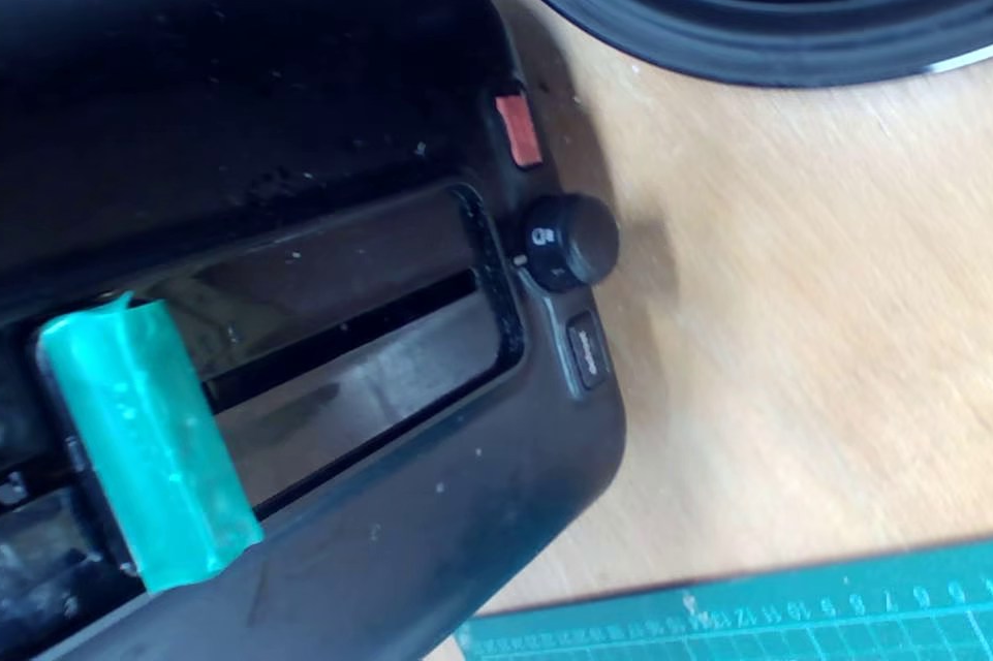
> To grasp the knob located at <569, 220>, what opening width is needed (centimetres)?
~3.7 centimetres.
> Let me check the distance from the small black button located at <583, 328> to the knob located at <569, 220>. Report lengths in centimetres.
~4.9 centimetres.
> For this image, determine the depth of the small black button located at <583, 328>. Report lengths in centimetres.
~30.7 centimetres.
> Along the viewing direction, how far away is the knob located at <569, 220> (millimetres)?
~280 millimetres.
